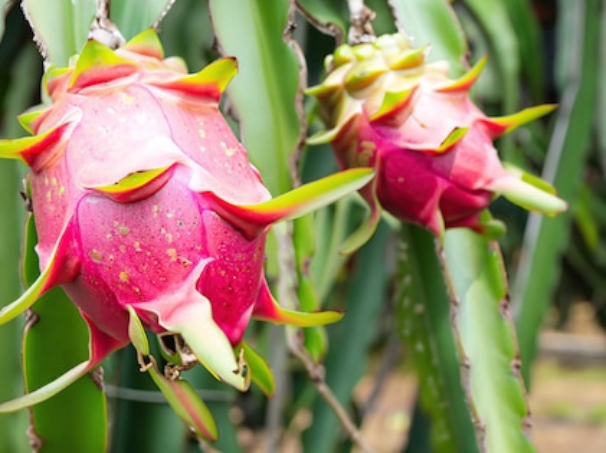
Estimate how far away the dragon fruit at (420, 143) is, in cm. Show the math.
Edges: (317, 107), (555, 107)
Actual size ≈ 9.6 cm
Apparent size = 555 - 317 = 238 px
Focal length ≈ 2040 px
Distance from the camera = focal length * actual size / apparent size = 2040 * 9.6 / 238 = 82.3 cm
